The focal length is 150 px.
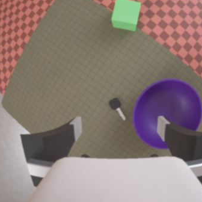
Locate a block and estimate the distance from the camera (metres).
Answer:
(125, 14), 0.235 metres

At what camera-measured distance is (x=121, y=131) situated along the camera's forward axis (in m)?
0.327

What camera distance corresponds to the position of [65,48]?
0.312m

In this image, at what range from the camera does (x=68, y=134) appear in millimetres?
122

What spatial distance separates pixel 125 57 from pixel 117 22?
0.075 metres

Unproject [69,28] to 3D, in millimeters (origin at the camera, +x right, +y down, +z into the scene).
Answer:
(-74, -159, 302)

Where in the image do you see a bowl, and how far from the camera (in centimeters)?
[167, 105], 29.5 centimeters

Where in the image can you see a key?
[116, 106]

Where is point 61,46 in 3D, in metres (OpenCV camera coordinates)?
(-0.091, -0.121, 0.312)

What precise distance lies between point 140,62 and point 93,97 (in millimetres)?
123

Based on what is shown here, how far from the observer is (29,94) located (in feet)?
1.144

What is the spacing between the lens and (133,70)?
0.297m

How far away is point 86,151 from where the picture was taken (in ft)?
1.155

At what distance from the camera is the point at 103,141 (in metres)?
0.338

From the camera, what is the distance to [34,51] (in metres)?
0.325

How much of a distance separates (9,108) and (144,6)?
430mm
